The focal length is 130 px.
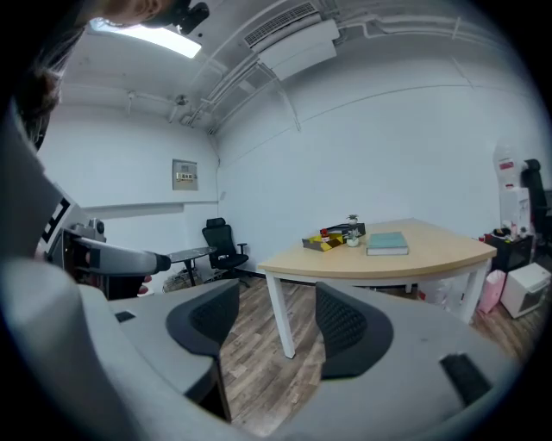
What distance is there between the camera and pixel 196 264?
192.3 centimetres

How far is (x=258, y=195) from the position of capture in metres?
1.979

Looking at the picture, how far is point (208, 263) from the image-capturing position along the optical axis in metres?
2.104

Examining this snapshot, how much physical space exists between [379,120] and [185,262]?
2.757 meters

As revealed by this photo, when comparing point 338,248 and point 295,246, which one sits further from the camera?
point 295,246

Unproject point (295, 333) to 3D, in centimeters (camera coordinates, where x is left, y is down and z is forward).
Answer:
(-16.4, 99.3, 88.5)

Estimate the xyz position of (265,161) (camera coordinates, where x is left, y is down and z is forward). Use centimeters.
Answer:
(16.5, -84.4, 184.5)

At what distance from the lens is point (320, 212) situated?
4.832 ft

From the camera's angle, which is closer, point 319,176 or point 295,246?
point 295,246

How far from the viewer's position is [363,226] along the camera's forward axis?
815mm

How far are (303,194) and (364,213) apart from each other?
735mm

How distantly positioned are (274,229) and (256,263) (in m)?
0.750

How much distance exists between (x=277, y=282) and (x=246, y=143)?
2202 mm

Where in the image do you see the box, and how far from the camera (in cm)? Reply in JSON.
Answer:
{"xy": [326, 241], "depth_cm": 67.9}

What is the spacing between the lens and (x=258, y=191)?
6.490 feet

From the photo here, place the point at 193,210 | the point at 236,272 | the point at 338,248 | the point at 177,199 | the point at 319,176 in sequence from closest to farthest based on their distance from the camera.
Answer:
1. the point at 338,248
2. the point at 319,176
3. the point at 177,199
4. the point at 193,210
5. the point at 236,272

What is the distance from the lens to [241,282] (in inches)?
79.57

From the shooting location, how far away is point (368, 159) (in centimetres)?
110.9
